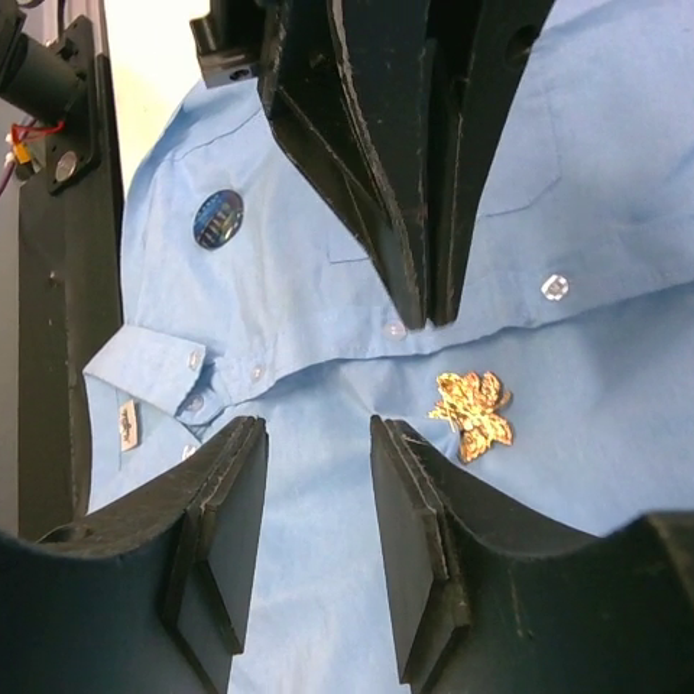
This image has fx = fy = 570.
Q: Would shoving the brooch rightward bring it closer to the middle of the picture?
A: no
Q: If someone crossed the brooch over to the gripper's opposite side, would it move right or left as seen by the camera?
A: left
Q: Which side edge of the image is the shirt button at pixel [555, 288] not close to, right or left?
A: left
